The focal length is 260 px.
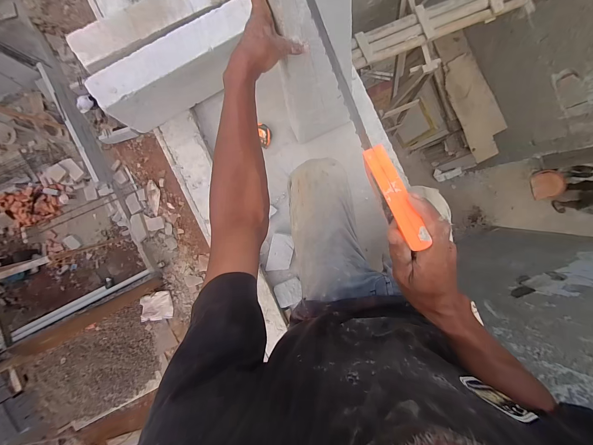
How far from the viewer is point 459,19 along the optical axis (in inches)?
80.82

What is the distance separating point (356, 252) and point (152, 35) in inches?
26.31

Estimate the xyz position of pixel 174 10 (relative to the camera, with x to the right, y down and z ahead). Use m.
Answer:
(-0.279, -0.487, 0.601)

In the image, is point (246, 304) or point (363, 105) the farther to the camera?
point (363, 105)

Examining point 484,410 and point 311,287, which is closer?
point 484,410

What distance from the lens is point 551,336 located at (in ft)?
6.402

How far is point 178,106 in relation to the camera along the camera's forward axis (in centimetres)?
74.5

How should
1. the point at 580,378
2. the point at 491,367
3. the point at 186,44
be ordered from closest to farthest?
the point at 491,367 < the point at 186,44 < the point at 580,378

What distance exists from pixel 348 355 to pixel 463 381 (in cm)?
13.0

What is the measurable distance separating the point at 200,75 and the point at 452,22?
234.7cm

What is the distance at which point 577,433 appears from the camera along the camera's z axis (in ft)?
0.867

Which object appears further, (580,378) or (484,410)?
(580,378)

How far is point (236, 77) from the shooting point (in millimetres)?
365

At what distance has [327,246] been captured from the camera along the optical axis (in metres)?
0.527

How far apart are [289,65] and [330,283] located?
415mm

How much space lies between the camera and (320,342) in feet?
1.078

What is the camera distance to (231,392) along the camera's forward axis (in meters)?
0.207

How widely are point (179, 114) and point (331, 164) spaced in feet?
1.743

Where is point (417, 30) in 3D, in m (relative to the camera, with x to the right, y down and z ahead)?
(0.939, -1.485, 2.031)

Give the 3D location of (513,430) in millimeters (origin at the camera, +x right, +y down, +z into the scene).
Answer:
(190, 182, 229)

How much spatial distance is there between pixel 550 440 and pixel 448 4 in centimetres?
276.4

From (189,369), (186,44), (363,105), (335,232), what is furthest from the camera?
(363,105)

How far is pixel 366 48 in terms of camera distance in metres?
2.068
